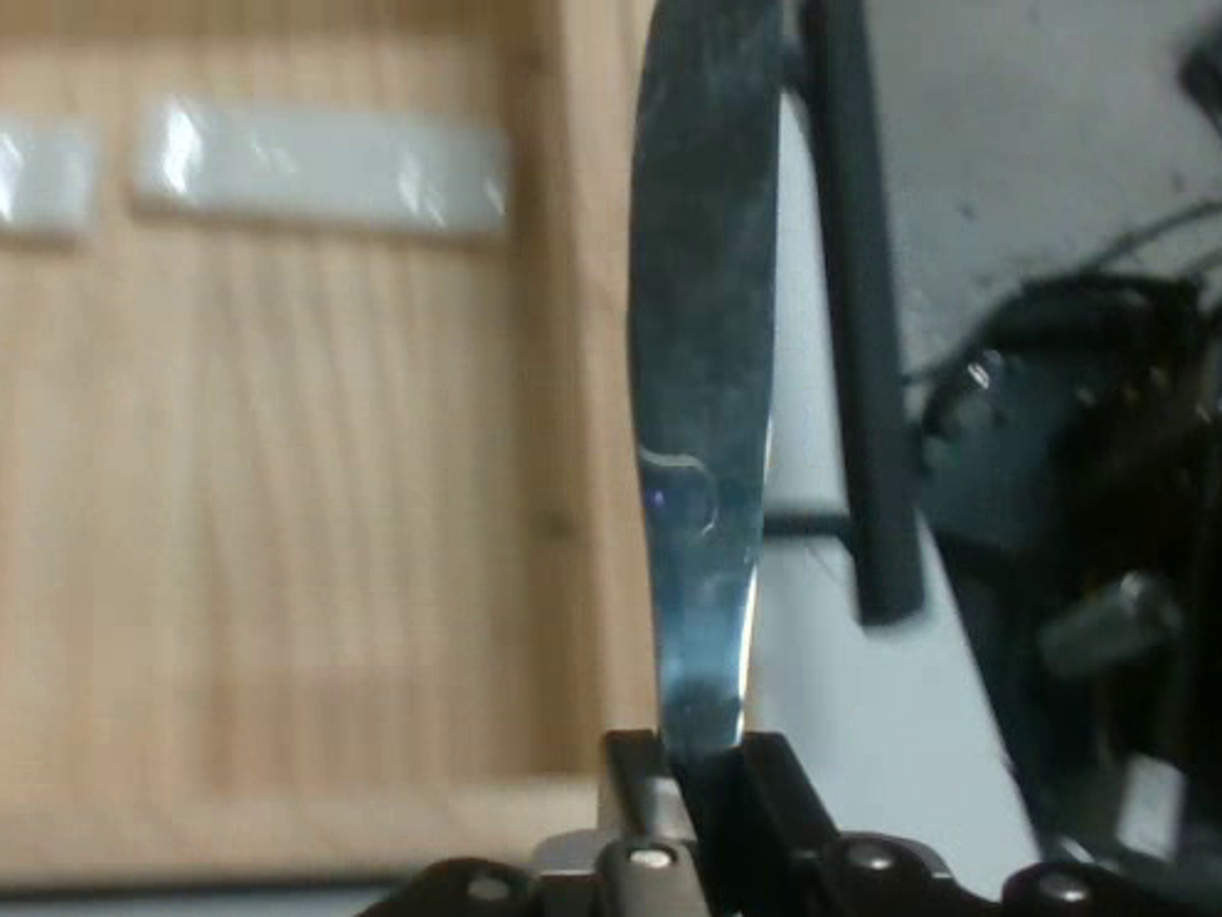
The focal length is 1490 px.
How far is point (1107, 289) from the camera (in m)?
0.853
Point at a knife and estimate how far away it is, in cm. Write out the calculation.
Position in the image: (703, 195)
Edge pixels: (628, 369), (771, 373)
Apparent size = sqrt((771 - 628)**2 + (373 - 369)**2) = 143 px
Real size ~ 1.6 cm
Depth = focal length * real size / apparent size = 1490 * 1.6 / 143 = 16.7 cm
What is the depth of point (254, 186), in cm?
44.6
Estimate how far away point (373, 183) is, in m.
0.447
